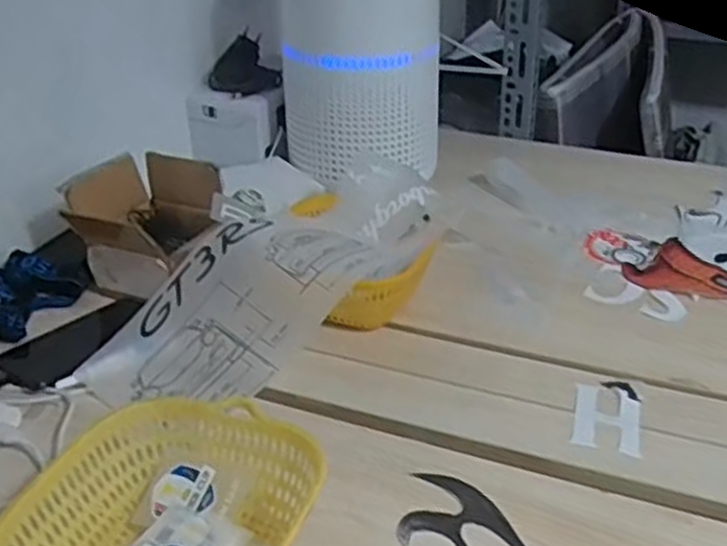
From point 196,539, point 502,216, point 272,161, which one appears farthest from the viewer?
point 272,161

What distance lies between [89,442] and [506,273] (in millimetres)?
479

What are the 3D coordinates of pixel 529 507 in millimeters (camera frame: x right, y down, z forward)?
(119, 168, 558)

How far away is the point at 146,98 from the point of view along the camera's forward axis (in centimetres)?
105.8

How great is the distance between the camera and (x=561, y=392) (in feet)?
2.22

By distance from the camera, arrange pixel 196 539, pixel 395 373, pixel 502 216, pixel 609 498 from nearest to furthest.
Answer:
pixel 196 539, pixel 609 498, pixel 395 373, pixel 502 216

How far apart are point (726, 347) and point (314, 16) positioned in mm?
590

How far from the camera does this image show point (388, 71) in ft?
3.25

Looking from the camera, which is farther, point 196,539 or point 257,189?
point 257,189

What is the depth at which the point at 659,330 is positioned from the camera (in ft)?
2.50

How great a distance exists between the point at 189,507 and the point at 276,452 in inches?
2.63

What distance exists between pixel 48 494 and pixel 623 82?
1.35 m

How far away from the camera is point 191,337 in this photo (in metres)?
0.69

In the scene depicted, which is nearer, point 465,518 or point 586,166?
point 465,518

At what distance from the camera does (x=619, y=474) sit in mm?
590

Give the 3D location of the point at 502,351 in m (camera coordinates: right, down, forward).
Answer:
(0.131, 0.074, 0.738)

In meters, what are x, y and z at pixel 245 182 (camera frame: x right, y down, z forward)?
(-0.151, -0.117, 1.023)

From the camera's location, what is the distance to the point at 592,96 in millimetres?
1414

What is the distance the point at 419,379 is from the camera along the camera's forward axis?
68.8 centimetres

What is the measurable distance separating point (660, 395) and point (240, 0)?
0.83 meters

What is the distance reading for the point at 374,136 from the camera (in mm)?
1010

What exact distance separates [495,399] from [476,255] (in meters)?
0.25

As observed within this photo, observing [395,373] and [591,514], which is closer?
[591,514]
